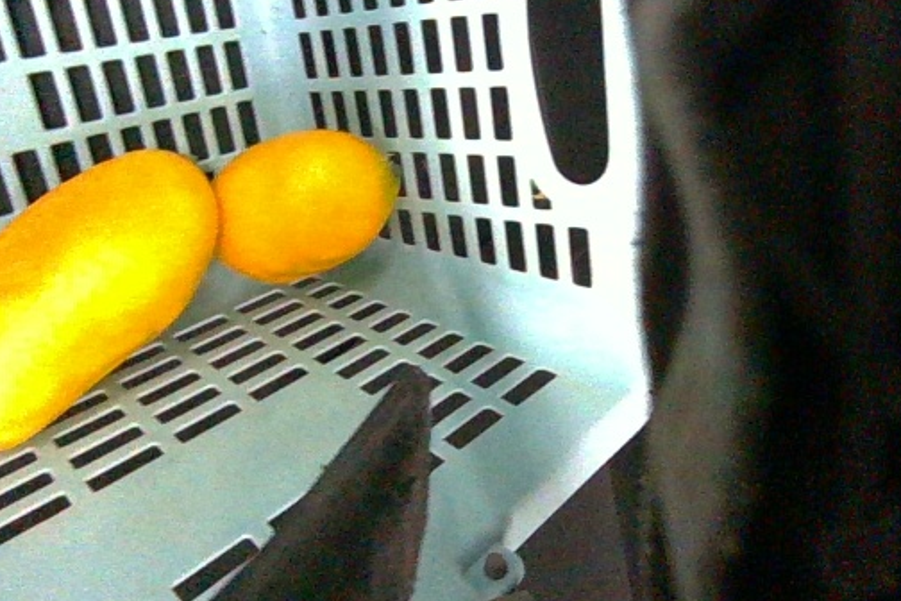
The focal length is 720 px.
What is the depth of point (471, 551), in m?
0.20
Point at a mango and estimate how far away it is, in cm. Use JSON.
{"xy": [61, 294], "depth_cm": 24.2}
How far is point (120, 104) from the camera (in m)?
0.29
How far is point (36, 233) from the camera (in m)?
0.25
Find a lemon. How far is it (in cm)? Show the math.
Location: (301, 201)
Opposite edges: (219, 228), (396, 177)
Span in the image = sqrt((396 - 219)**2 + (228 - 177)**2) = 184 px
True span ~ 7.9 cm
Distance from the camera = focal length * true span / span in the image = 720 * 7.9 / 184 = 30.9 cm
